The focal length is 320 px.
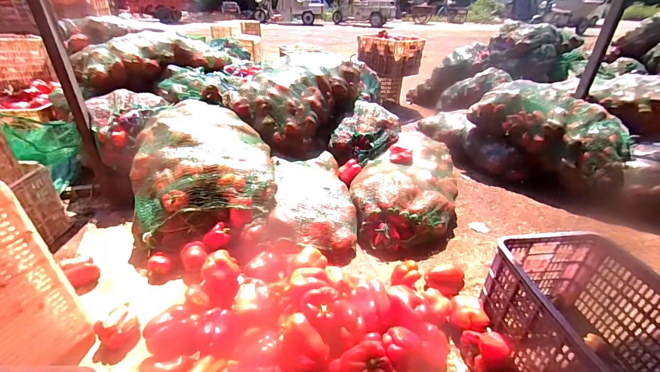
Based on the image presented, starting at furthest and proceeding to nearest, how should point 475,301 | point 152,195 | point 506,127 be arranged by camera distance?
point 506,127 > point 152,195 > point 475,301

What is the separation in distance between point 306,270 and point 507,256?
0.56 meters

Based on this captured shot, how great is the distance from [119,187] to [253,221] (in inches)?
28.06

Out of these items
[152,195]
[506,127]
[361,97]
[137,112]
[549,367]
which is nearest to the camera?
[549,367]

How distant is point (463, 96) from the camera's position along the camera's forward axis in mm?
2555

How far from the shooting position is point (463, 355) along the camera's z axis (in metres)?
0.93

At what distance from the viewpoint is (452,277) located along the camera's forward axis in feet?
3.68

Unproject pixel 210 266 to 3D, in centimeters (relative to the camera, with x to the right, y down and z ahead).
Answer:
(-35.9, 24.1, 95.1)

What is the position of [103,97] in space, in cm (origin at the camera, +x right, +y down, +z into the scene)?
(-107.9, -41.9, 151.0)

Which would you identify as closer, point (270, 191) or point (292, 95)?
point (270, 191)

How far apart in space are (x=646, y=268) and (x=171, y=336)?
1.27 meters

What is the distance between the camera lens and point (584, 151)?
5.212 feet

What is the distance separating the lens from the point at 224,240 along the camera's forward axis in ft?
3.84

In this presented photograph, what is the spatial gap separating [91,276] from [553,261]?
1.54m

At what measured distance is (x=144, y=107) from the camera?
1.45 meters

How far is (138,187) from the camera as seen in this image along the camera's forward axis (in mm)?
1188

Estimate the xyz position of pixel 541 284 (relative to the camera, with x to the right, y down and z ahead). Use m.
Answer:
(0.741, 0.346, 1.113)

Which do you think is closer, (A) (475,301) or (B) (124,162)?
(A) (475,301)

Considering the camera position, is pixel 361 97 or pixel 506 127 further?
pixel 361 97

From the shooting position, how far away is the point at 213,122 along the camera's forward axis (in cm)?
139.6

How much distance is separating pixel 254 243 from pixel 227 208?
0.538 ft

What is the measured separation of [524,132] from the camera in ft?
5.68

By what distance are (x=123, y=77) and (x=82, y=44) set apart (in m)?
0.40
